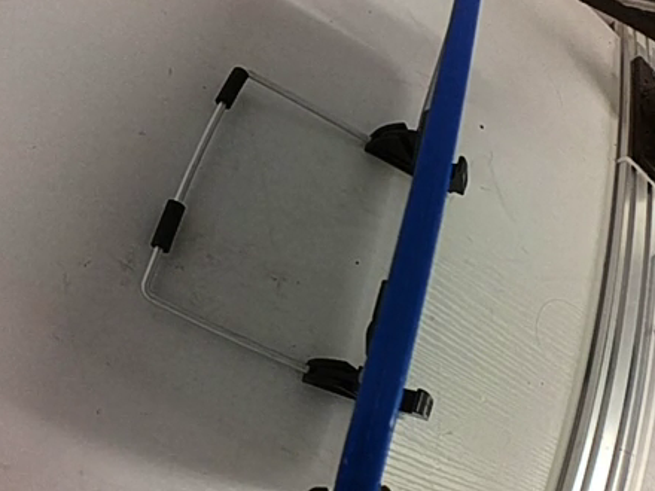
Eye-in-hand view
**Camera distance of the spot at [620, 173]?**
It's 17.9 inches away.

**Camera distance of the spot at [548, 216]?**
It's 15.3 inches away.

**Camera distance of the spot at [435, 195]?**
It's 2.8 inches away.

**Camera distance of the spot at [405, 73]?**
It's 14.6 inches away.

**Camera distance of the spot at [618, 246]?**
It's 16.0 inches away.

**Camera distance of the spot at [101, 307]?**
It's 9.3 inches away.

